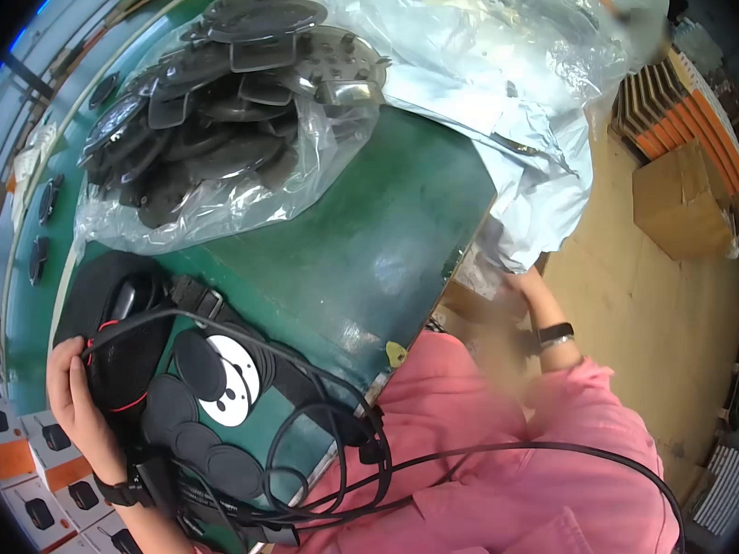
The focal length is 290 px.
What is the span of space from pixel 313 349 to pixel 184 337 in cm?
10.8

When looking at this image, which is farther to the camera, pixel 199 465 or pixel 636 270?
pixel 636 270

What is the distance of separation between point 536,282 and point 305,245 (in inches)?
13.54

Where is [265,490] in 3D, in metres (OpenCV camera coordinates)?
(-0.079, 0.159, 0.157)

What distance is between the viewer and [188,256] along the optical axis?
0.703ft

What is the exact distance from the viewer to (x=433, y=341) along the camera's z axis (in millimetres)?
383

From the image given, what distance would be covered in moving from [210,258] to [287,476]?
0.186 meters

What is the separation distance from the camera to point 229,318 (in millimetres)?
200

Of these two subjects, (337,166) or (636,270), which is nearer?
(337,166)

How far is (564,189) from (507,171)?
129mm

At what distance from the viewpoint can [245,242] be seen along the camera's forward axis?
217 mm

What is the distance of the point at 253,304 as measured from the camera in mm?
209

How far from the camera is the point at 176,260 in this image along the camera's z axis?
0.697 ft

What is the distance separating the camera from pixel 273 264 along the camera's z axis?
8.45 inches

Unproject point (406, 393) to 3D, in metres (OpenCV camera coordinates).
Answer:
(0.046, 0.149, 0.339)

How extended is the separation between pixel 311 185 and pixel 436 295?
0.127 meters

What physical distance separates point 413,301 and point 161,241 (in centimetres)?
22.4

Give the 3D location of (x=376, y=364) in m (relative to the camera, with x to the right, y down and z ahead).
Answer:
(0.005, 0.064, 0.203)

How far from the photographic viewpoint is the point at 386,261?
21.2cm

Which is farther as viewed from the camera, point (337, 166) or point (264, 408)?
point (337, 166)

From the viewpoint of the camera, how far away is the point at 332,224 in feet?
0.716
